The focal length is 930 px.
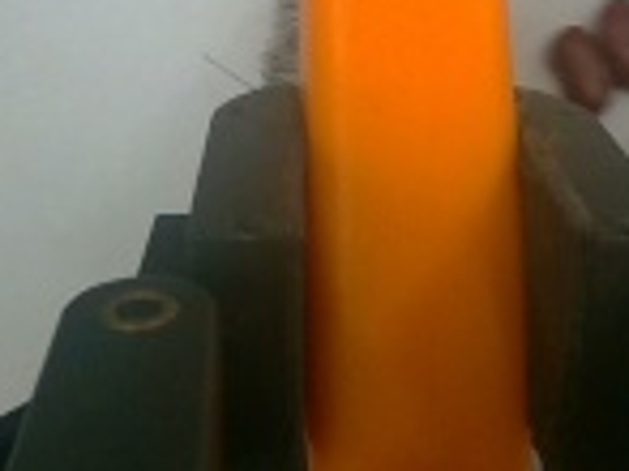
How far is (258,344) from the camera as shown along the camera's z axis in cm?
7.8

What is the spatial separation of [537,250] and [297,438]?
0.090ft

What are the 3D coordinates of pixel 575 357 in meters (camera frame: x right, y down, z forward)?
(0.022, 0.010, 0.078)

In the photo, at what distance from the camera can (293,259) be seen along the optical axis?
0.251 feet

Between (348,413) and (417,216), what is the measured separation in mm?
19

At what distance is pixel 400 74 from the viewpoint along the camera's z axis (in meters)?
0.084

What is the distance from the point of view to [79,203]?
0.168 meters

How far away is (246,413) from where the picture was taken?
0.079 m

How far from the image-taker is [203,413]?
0.062 metres

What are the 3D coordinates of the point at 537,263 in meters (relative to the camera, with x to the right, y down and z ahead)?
(0.020, 0.002, 0.085)

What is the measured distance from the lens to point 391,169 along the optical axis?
8.7cm

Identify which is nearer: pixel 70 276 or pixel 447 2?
pixel 447 2

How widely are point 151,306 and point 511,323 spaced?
0.034 metres

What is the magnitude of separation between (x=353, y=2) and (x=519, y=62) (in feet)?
0.257

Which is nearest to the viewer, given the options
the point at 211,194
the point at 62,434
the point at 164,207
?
the point at 62,434

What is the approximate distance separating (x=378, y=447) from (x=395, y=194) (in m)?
0.023

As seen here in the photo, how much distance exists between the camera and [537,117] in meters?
0.096

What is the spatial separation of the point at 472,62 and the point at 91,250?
3.87 inches

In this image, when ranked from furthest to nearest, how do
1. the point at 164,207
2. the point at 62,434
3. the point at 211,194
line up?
the point at 164,207
the point at 211,194
the point at 62,434

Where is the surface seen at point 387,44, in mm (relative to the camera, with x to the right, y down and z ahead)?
(7, -17, 83)

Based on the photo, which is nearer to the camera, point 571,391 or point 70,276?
point 571,391

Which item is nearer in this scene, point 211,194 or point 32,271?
point 211,194

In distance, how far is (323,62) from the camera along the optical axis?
0.086 meters
